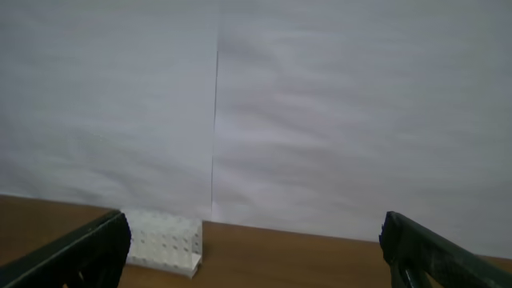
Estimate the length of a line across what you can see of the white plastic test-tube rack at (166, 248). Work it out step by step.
True size: about 10.6 cm
Edges: (155, 268), (166, 214)
Apparent size = sqrt((166 - 155)^2 + (268 - 214)^2) = 55 px
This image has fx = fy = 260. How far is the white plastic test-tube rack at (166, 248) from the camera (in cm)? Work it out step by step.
Distance = focal length * true size / apparent size = 260 * 10.6 / 55 = 50.1 cm
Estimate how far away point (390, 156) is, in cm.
58.5
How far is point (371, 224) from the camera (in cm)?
62.7
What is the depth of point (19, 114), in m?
0.716
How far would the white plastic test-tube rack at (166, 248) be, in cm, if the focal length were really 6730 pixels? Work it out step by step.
Distance = focal length * true size / apparent size = 6730 * 10.6 / 55 = 1297.1 cm
